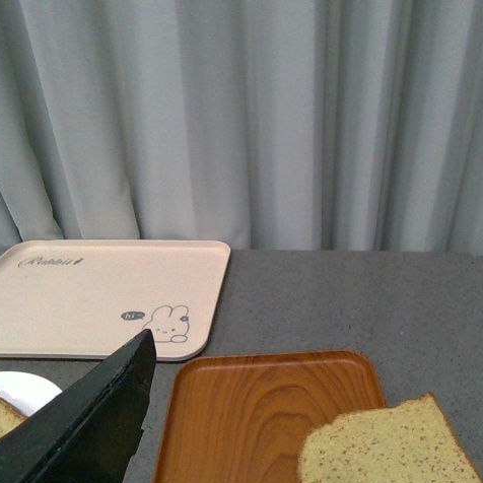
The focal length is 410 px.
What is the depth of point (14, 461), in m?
0.060
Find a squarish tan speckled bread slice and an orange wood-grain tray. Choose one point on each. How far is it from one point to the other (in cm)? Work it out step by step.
Squarish tan speckled bread slice: pixel (388, 446), depth ≈ 34.6 cm
Orange wood-grain tray: pixel (249, 416), depth ≈ 40.2 cm
Difference across the image ≈ 12.4 cm
Depth difference = 40.2 - 34.6 = 5.6 cm
Straight-line distance = sqrt(difference across the image^2 + depth difference^2) = sqrt(12.4^2 + 5.6^2) = 13.6 cm
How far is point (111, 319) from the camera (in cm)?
53.1
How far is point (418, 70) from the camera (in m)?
0.580
